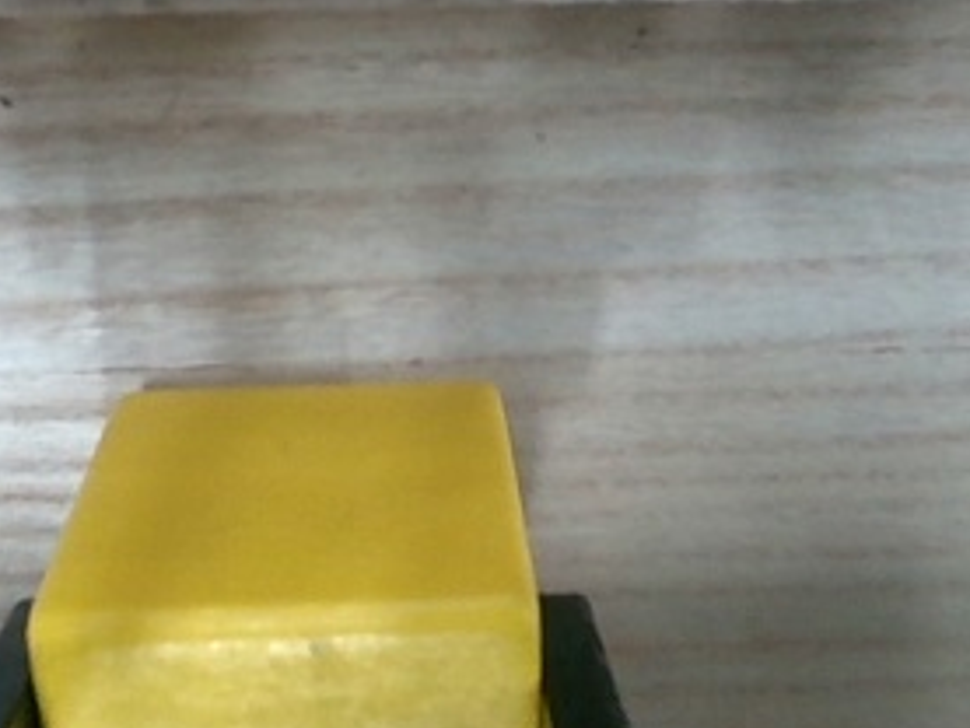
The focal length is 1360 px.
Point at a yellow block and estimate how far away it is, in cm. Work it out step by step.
Pixel: (285, 617)
Edge pixels: (41, 698), (538, 685)
Size in the image = √((538 − 41)² + (698 − 685)²) = 497 px
Physical size ≈ 4.8 cm
Distance from the camera = focal length × physical size ÷ size in the image = 1360 × 4.8 ÷ 497 = 13.1 cm
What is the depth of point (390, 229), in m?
0.177
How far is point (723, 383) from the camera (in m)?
0.186
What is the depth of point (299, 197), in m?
0.175
